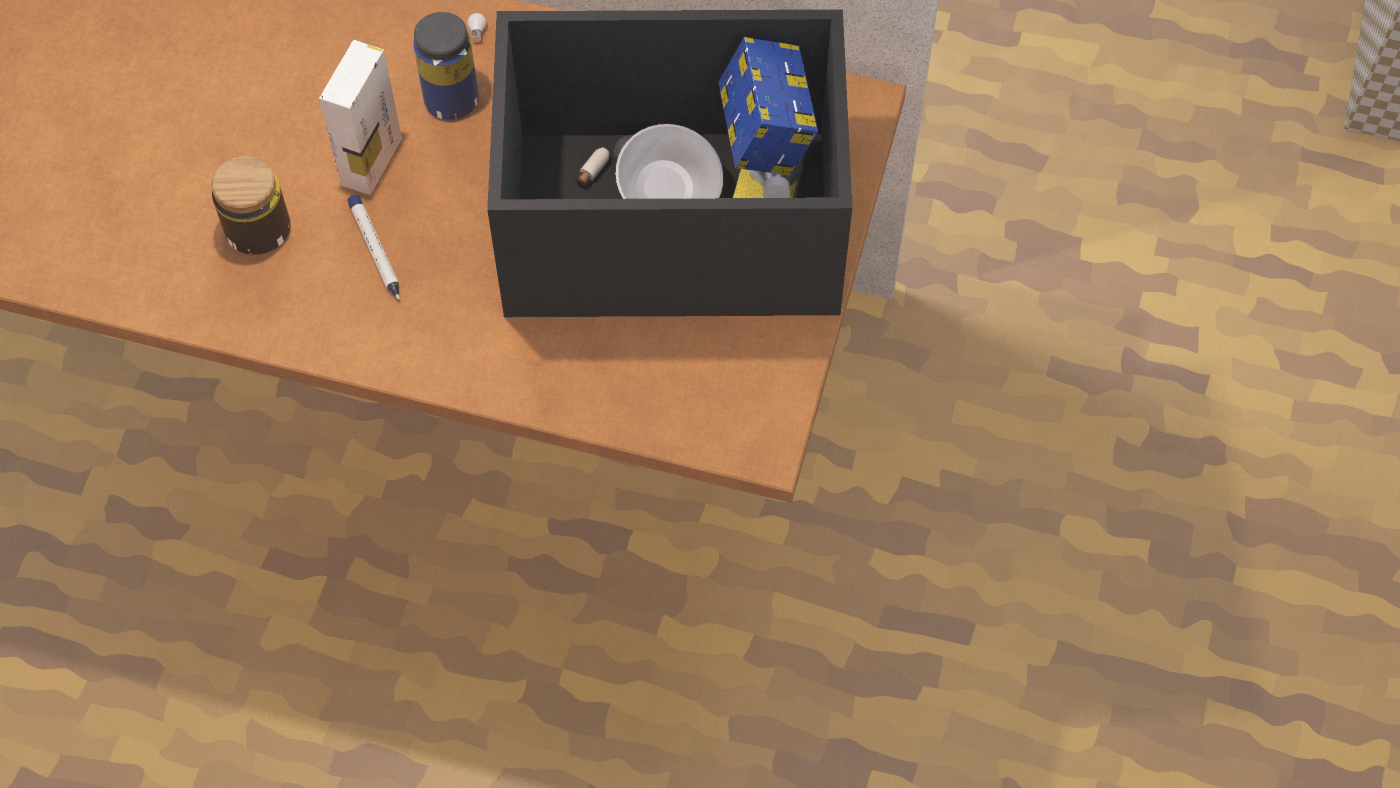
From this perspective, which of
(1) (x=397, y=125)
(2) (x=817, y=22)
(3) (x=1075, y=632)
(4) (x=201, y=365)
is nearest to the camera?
(2) (x=817, y=22)

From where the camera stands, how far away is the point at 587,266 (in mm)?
2378

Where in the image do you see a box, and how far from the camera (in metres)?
(361, 117), 2.441 metres

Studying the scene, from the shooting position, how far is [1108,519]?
3.104 metres

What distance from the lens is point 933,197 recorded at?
3.363 meters

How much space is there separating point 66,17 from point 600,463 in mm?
966

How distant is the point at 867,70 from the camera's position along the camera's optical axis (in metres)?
2.812

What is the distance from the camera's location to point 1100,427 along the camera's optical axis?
3.174m

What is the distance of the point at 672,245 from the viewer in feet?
7.683

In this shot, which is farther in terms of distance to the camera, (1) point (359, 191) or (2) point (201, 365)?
(2) point (201, 365)

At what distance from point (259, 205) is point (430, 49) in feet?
0.866

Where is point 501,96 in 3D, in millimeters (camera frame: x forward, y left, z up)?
(2348, 213, 319)

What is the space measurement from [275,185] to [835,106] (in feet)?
2.078

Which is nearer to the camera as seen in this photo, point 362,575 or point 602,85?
point 602,85

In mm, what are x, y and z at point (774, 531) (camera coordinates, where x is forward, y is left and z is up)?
(3095, -105, -194)

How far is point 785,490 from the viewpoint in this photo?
2371 mm

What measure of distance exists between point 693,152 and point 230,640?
3.317 ft

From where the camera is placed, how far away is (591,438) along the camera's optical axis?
239.9 cm
